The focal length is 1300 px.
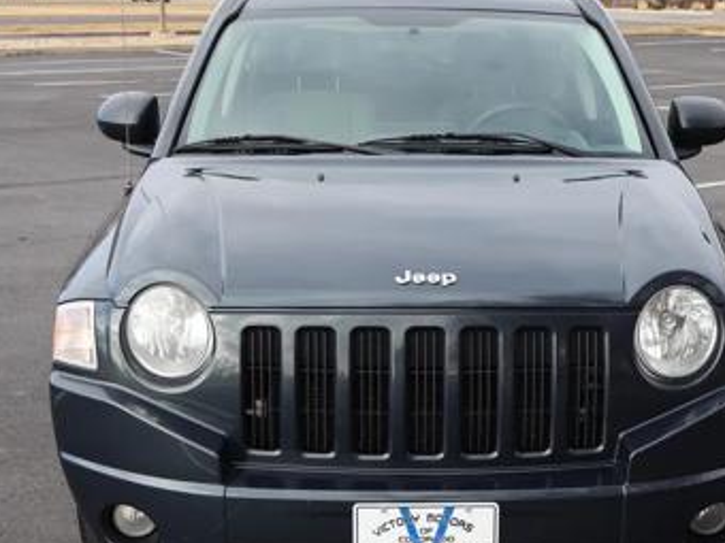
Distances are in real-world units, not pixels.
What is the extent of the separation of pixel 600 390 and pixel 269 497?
2.62ft

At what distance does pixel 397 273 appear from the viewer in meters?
3.07

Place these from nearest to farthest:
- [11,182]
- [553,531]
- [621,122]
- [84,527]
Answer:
[553,531], [84,527], [621,122], [11,182]

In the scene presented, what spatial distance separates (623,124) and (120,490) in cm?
211

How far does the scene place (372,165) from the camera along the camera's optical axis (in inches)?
153

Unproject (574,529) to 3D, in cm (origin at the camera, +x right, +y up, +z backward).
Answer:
(48, -58, -293)

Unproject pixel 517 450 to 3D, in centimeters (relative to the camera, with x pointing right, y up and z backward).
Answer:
(36, -41, -298)

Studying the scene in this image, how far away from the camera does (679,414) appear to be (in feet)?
9.95

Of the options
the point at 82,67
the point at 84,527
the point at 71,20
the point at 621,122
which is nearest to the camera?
the point at 84,527

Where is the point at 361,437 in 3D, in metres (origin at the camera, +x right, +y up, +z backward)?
(0.00, -0.38, -2.99)

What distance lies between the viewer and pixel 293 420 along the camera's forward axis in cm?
298

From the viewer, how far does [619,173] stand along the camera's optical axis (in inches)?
151

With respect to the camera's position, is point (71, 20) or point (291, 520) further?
point (71, 20)

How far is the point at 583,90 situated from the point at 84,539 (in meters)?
2.20

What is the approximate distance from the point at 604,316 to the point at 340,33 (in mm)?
1994

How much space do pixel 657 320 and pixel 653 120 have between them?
138 centimetres

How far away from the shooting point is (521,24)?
15.5ft

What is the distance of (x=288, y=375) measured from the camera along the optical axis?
2991mm

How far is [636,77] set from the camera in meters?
4.48

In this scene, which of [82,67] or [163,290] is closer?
[163,290]

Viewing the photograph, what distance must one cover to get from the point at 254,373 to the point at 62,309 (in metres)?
0.58

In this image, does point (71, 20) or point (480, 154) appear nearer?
point (480, 154)

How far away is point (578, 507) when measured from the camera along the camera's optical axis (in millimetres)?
2919
